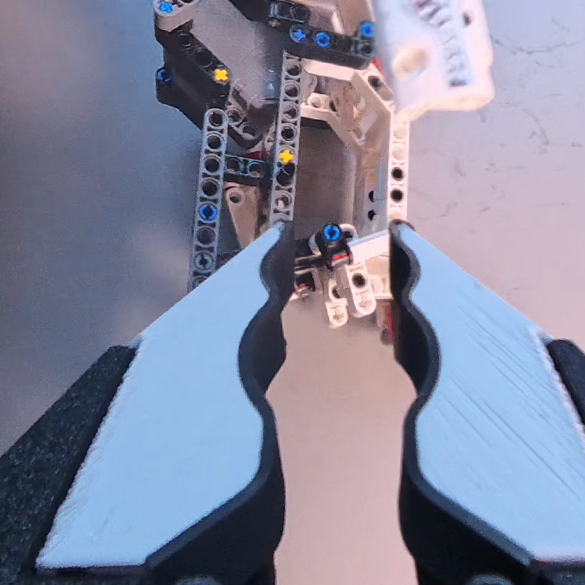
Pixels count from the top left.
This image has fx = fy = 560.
Query: Depth estimate for the surface at (456, 199), please. I need it in centimetres.
Result: 24.2 centimetres
Query: Depth estimate for the surface at (408, 313), please. I need it in centimetres.
Result: 10.4 centimetres
Query: Depth estimate for the surface at (283, 67), please. I need it in centimetres.
Result: 18.6 centimetres
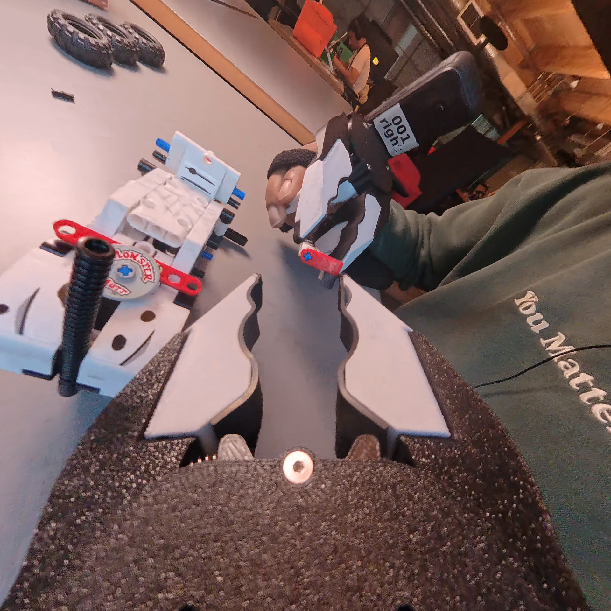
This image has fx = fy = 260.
Query: Depth estimate for the surface at (578, 110), please. I need it in centimetres.
Result: 433.5 centimetres
Query: Depth estimate for the surface at (593, 557), please. I need it in centimetres.
Result: 14.0 centimetres
Query: Depth estimate for the surface at (287, 441), please. I need it in centimetres.
Result: 18.8 centimetres
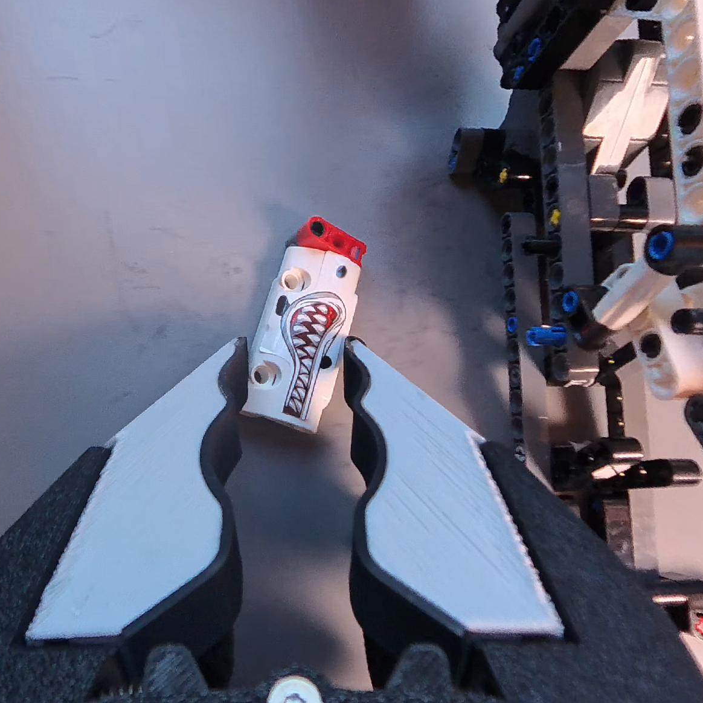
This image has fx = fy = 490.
Query: Depth estimate for the surface at (542, 308), please. I need it in centimetres.
Result: 15.1 centimetres
Query: Depth estimate for the surface at (413, 128), please. I need it in centimetres.
Result: 19.2 centimetres
Query: Depth estimate for the surface at (448, 487), please. I need it in centimetres.
Result: 8.5 centimetres
